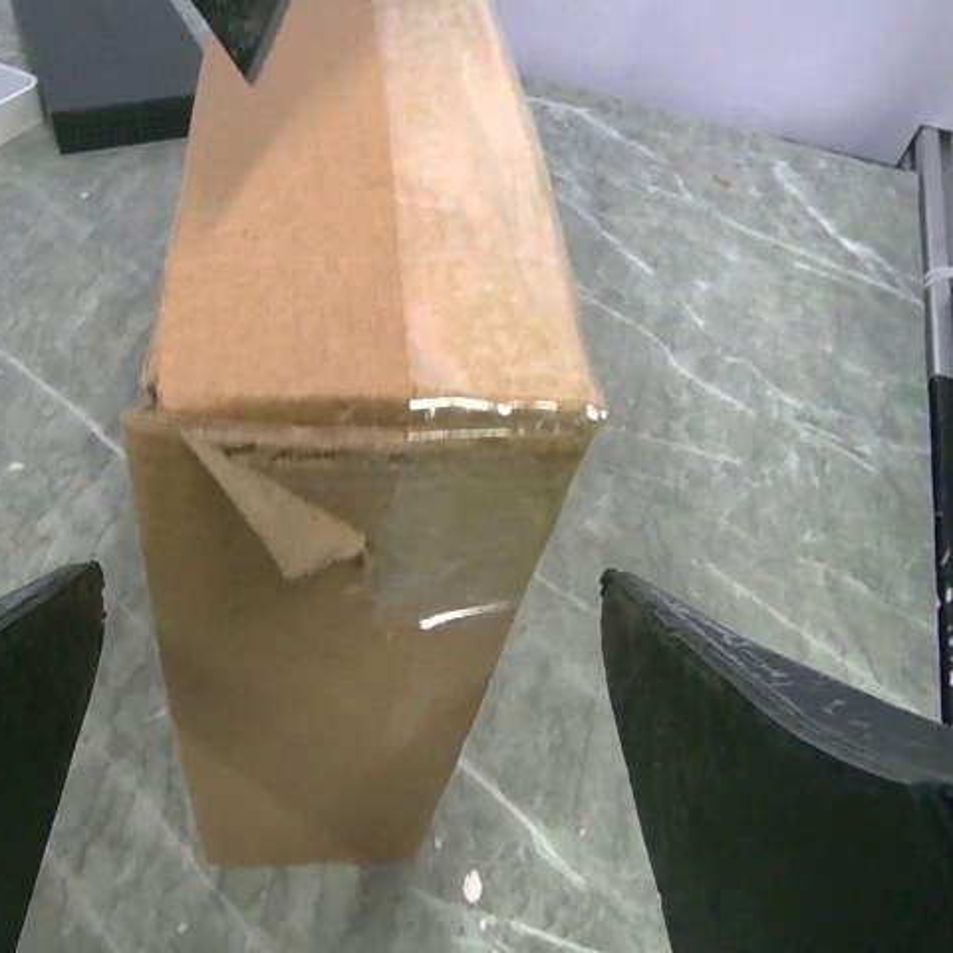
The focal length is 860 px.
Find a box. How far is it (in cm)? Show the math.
Location: (360, 431)
Edges: (126, 431), (594, 431)
Apparent span = 594 - 126 = 468 px
Actual span ~ 6.1 cm
Distance from the camera = focal length * actual span / apparent span = 860 * 6.1 / 468 = 11.2 cm
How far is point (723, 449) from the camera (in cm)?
36.6
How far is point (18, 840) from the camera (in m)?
0.114
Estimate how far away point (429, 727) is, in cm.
17.5
